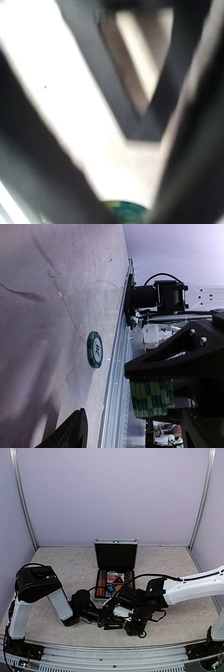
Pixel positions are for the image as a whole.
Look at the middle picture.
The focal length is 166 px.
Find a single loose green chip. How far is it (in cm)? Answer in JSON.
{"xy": [94, 349], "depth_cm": 16.8}
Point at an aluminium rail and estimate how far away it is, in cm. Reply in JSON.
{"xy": [117, 363], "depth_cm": 27.6}
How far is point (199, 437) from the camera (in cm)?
6.4
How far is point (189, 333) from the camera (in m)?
0.138
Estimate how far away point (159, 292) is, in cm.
39.9
